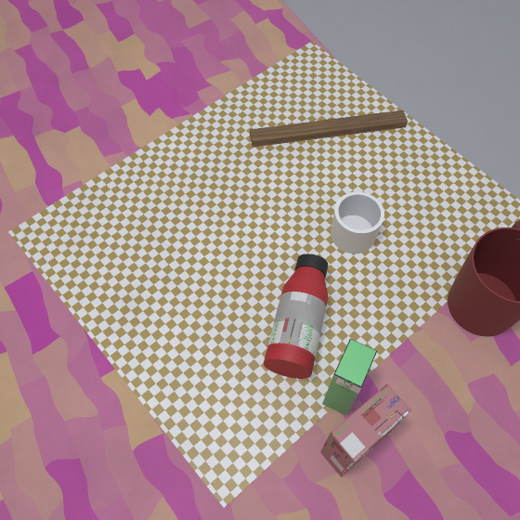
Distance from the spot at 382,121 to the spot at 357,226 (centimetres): 14
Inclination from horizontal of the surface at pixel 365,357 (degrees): 0
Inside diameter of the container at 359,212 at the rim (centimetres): 4
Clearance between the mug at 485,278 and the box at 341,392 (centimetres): 11
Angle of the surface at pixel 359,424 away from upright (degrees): 90
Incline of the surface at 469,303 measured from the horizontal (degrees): 87
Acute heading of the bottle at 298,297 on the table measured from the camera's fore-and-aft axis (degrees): 14
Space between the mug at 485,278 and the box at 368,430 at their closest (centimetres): 12
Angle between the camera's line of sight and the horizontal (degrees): 61
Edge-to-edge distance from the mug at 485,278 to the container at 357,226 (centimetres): 8
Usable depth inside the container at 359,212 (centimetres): 4
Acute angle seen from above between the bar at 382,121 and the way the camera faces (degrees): 80
